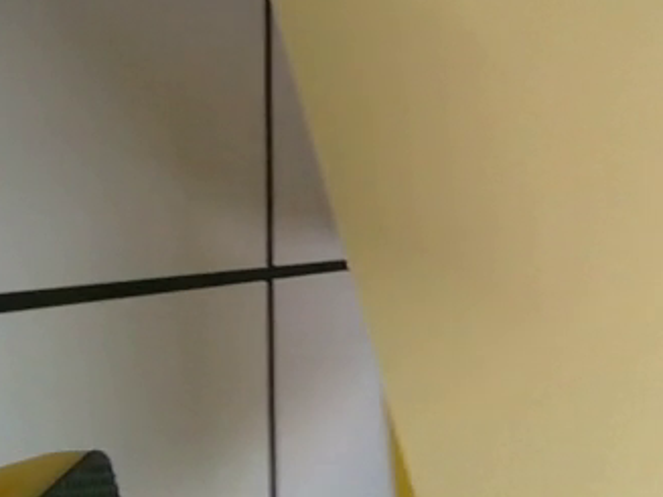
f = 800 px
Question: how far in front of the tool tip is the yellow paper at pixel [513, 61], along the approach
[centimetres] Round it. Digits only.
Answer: 6

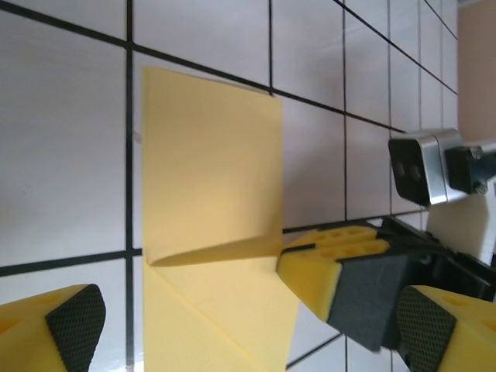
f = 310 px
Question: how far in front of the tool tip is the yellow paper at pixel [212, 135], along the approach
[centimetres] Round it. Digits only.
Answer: 11

